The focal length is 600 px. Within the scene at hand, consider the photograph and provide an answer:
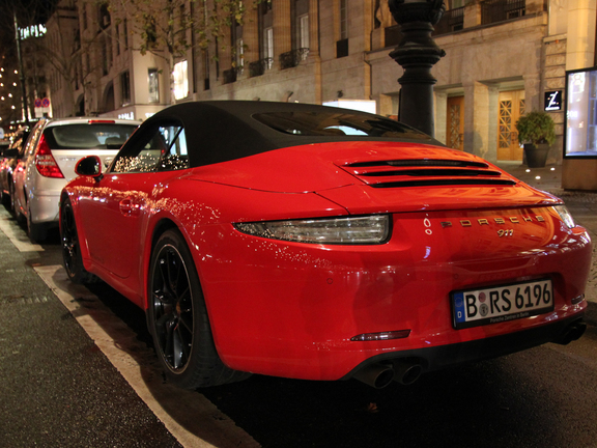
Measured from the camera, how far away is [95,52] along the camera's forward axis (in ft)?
190

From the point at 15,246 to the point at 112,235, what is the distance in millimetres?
4432

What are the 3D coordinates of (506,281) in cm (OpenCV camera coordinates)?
(86, 24, 247)

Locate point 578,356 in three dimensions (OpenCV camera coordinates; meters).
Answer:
(1.65, 0.78, 3.53)

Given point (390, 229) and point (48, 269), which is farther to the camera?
point (48, 269)

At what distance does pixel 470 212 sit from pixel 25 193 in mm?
7371

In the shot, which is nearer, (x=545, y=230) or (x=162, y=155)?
(x=545, y=230)

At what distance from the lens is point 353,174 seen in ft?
8.22

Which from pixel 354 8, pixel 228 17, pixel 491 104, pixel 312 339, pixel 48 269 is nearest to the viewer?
pixel 312 339

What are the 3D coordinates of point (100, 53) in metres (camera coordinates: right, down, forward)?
(-18.98, -16.30, 57.47)

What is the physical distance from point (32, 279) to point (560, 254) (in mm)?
4744

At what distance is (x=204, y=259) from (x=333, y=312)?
26.5 inches

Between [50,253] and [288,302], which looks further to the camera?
[50,253]

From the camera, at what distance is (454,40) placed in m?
21.1

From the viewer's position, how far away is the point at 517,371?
10.8 ft

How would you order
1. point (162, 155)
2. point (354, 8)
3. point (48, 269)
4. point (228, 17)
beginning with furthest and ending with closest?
point (228, 17) → point (354, 8) → point (48, 269) → point (162, 155)

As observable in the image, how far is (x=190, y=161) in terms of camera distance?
3183 mm

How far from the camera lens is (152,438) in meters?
2.48

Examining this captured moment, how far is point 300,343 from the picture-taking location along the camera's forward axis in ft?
7.54

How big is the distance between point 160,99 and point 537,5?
33.5 metres

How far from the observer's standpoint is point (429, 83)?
22.5 feet

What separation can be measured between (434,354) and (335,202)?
69cm

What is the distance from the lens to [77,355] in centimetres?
352
